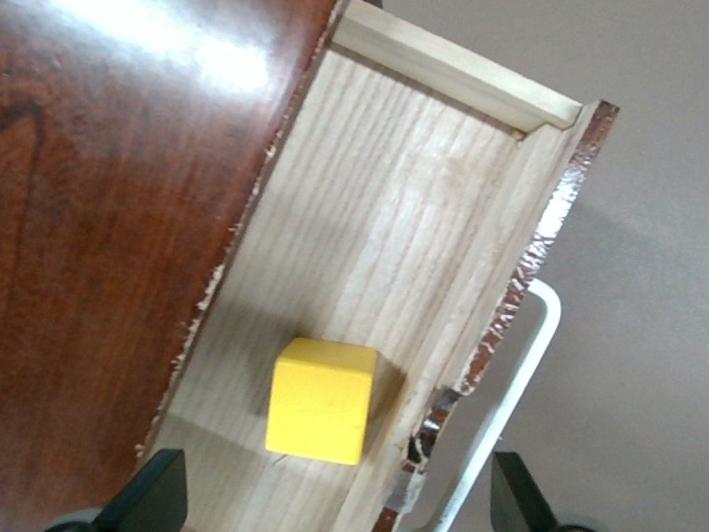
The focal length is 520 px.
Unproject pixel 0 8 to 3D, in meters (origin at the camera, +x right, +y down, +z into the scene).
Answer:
(-0.144, -0.104, 0.218)

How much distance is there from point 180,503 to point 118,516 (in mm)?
33

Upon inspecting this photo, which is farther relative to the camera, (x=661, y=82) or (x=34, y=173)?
(x=661, y=82)

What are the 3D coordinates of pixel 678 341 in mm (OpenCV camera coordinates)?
(254, 59, 394)

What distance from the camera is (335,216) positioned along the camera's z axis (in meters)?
0.298

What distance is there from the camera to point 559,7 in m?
0.389

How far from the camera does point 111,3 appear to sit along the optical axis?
212mm

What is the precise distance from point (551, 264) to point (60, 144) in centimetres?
33.5

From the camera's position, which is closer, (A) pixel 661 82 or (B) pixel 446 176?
(B) pixel 446 176

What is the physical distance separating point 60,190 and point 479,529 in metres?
0.397

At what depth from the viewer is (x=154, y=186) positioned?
0.216 meters

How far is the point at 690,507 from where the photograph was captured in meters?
0.402

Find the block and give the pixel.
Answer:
(323, 400)

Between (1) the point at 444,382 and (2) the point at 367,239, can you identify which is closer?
(1) the point at 444,382

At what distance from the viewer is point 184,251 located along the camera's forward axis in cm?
21.7

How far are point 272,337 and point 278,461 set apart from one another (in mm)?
77

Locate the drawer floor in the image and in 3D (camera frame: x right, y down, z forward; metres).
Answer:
(408, 224), at (0.030, -0.023, 0.294)

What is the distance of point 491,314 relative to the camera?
0.228m

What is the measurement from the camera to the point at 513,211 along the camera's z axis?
0.812 ft
